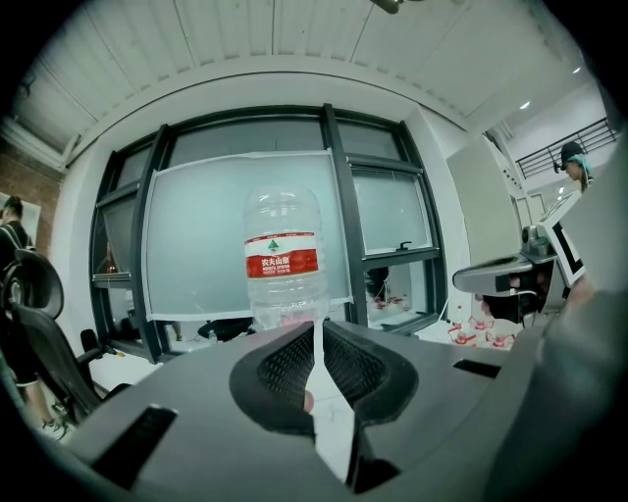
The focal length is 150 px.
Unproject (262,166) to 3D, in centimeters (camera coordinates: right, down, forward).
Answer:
(-40.7, -64.2, 100.2)

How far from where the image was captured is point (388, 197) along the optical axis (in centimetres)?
117.1

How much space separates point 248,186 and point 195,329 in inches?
54.57

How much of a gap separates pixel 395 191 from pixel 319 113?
42.02 inches

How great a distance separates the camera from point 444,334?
2.880ft

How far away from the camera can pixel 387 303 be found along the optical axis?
1452mm

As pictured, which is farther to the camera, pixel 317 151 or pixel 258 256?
pixel 317 151

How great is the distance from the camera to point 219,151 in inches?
39.54

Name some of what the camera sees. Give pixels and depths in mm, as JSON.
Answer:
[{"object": "red-labelled bottle", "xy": [284, 257], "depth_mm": 336}]

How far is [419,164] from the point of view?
47.69 inches

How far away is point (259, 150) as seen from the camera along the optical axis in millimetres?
1068

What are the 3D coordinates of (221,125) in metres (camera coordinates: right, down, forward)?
(-0.910, -1.199, 1.026)

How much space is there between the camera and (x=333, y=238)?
1.058m

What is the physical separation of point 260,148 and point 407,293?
6.818 ft

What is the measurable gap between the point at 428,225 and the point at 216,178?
186.2cm

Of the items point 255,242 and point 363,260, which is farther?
point 363,260

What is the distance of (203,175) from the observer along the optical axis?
2.994 feet

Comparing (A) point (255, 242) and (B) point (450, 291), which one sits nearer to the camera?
(A) point (255, 242)
